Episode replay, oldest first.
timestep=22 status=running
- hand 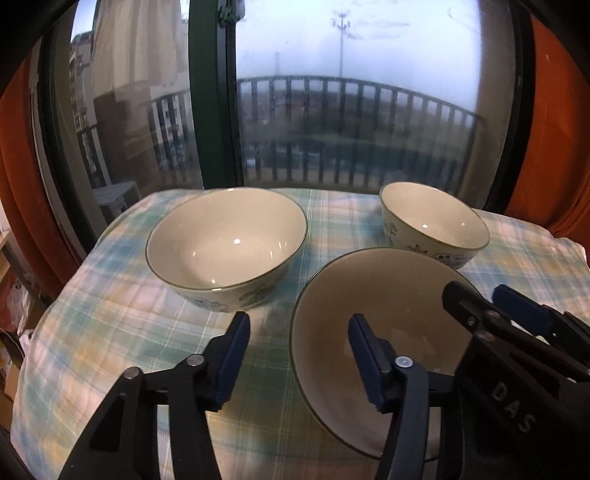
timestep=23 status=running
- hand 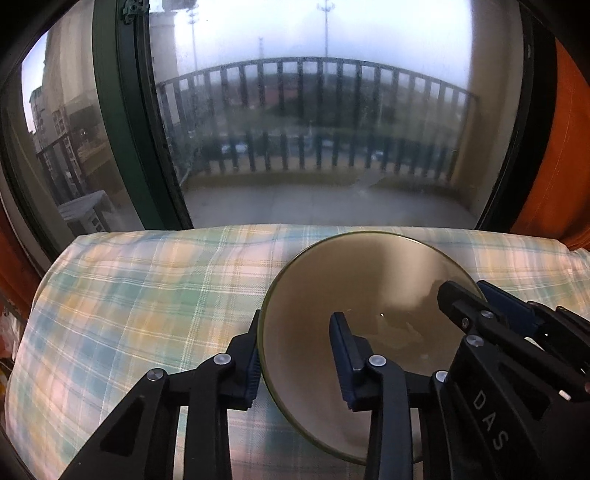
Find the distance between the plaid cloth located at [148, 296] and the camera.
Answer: Maybe 17.9 cm.
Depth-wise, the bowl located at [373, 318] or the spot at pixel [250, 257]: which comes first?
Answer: The bowl located at [373, 318] sits closer.
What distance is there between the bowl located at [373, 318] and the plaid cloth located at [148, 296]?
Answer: Estimated: 19.5 cm.
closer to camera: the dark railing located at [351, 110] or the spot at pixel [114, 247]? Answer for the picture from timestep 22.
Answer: The spot at pixel [114, 247] sits closer.
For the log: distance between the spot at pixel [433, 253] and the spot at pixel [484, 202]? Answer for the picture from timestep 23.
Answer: Around 45.7 cm.
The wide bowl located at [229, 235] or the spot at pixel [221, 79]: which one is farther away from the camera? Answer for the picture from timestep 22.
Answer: The spot at pixel [221, 79] lies farther out.
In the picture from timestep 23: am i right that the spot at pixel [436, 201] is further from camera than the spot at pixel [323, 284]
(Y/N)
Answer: Y
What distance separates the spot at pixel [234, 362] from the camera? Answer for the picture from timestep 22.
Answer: Maybe 8.6 cm.
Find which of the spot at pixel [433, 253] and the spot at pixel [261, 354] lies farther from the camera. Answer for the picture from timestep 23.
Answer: The spot at pixel [433, 253] sits farther back.
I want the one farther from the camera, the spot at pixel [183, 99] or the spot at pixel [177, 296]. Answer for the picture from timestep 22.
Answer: Probably the spot at pixel [183, 99].
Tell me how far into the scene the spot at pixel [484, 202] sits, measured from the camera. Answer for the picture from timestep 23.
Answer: 38.4 cm.
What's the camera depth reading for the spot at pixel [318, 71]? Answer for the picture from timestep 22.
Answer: Approximately 35.2 cm.
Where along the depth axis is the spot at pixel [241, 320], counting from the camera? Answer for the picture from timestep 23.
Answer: The spot at pixel [241, 320] sits about 16.7 cm away.
